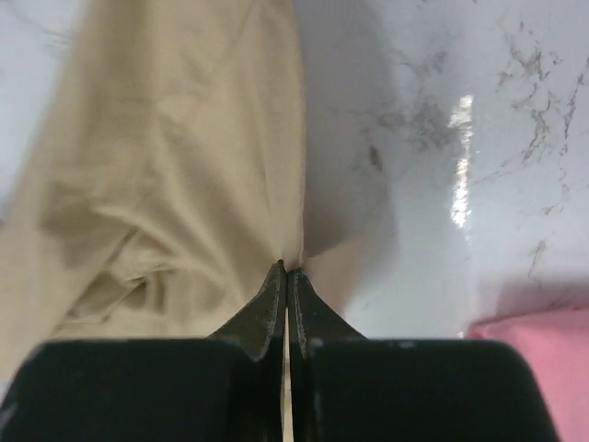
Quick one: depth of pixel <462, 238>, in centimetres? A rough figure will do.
19 centimetres
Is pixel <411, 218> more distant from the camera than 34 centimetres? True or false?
false
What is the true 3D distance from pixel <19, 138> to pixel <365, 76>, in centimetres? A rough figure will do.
25 centimetres
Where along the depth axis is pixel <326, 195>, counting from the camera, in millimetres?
198 millimetres
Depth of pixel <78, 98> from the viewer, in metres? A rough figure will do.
0.21 metres
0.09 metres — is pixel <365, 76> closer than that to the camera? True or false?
false
